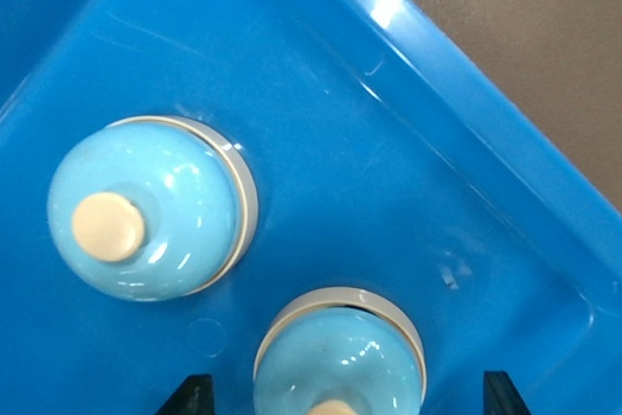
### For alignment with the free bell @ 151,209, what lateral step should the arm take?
left 5.5 centimeters

